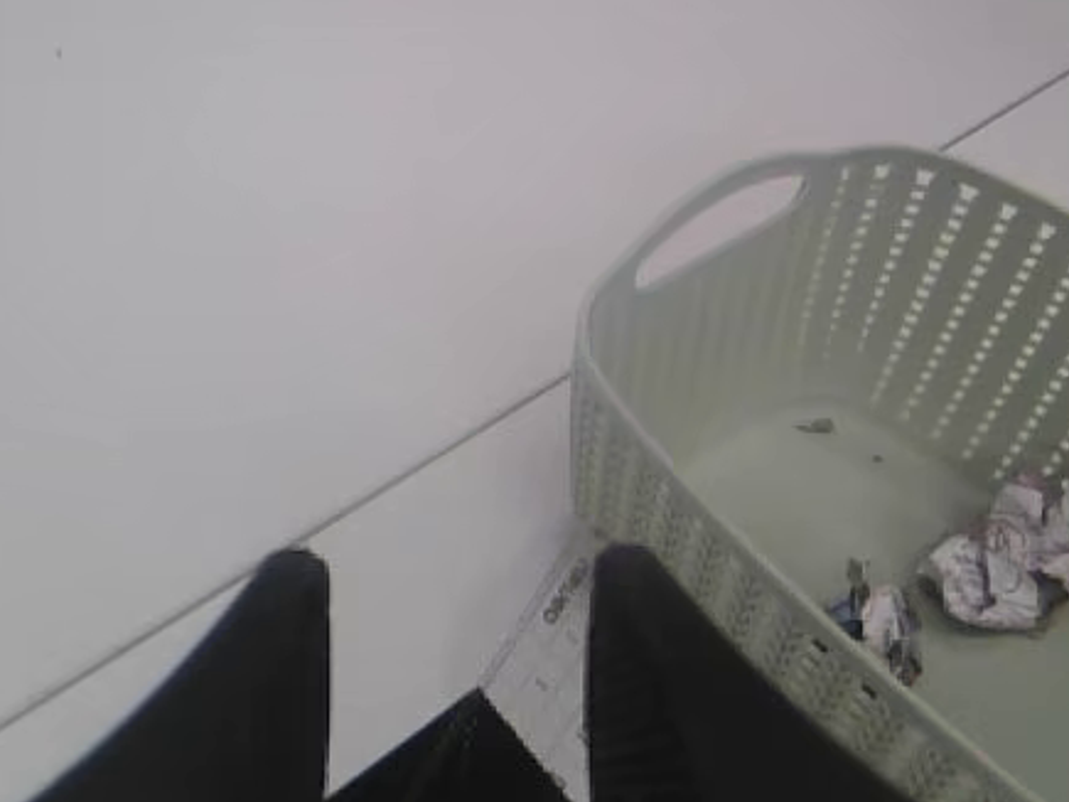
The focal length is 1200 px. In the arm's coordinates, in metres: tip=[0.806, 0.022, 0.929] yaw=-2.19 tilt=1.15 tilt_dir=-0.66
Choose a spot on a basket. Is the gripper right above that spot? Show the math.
Basket: pixel (954, 330)
Going straight down, the gripper lands: below the picture
Offset right in the picture ≈ 0.164 m
Offset up in the picture ≈ 0.190 m
Picture right, in the arm's axes = (cos(yaw), sin(yaw)) = (cos(-2.19), sin(-2.19)) = (-0.580, -0.814)
Picture up, in the arm's axes = (-sin(yaw), cos(yaw)) = (0.814, -0.580)
Move = offset right · picture right + offset up · picture up = 0.164 · (-0.580, -0.814) + 0.190 · (0.814, -0.580) = (0.060, -0.244) m
New position = tip + move = (0.806, 0.022) + (0.060, -0.244) = (0.866, -0.222) m
Length of the move = √(0.060² + (-0.244)²) = 0.251 m
Lined up (within 0.02 m)? 0.251 ≥ 0.02, so no
